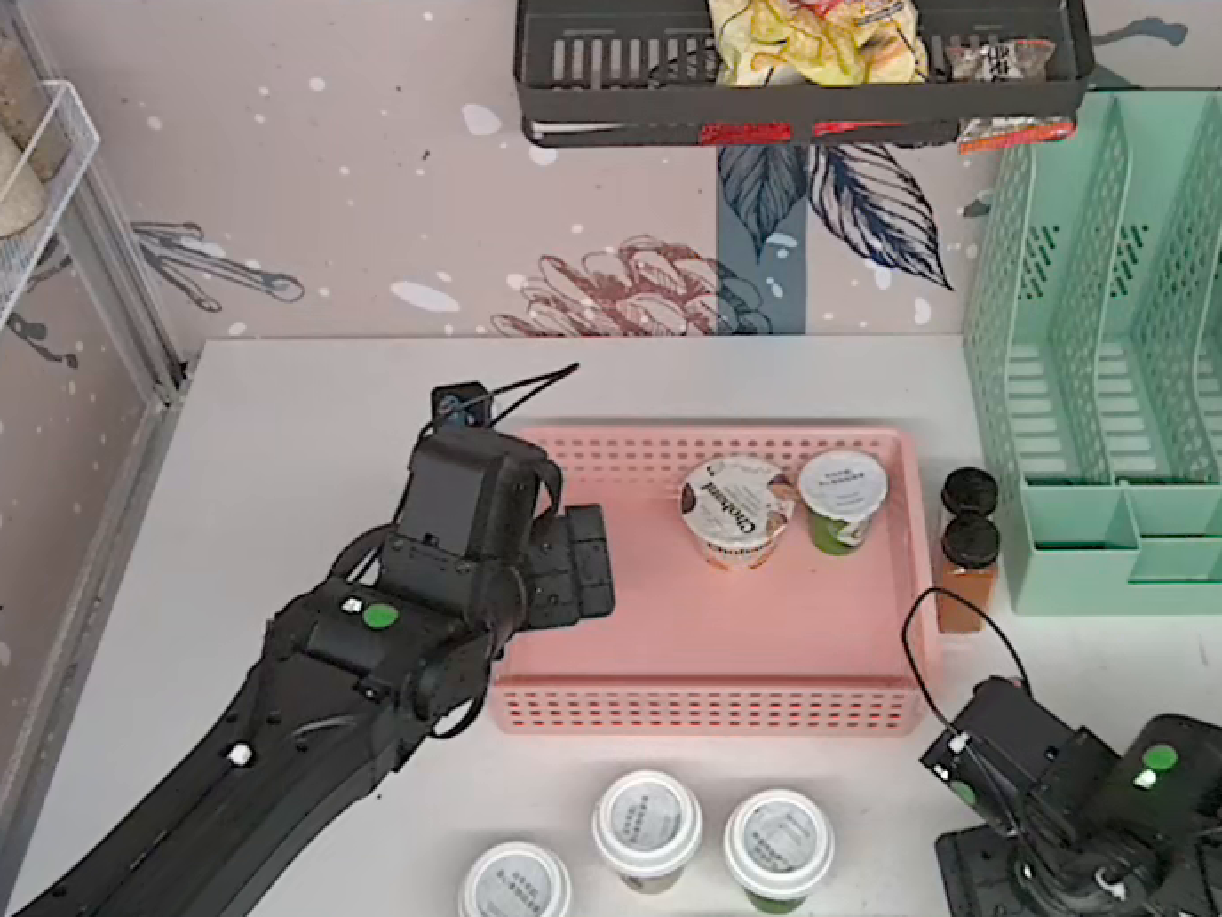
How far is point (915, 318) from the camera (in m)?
1.26
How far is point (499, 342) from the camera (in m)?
1.26
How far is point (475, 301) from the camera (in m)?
1.24
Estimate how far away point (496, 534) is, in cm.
64.4
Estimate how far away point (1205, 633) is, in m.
1.03
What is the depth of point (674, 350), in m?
1.27
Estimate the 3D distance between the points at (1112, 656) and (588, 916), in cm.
45.6
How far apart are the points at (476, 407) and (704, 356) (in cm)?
53.5
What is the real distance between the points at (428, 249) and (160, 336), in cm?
28.0
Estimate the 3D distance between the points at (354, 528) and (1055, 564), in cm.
58.6
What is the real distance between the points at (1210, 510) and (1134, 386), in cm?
20.5
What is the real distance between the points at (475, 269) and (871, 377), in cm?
38.9
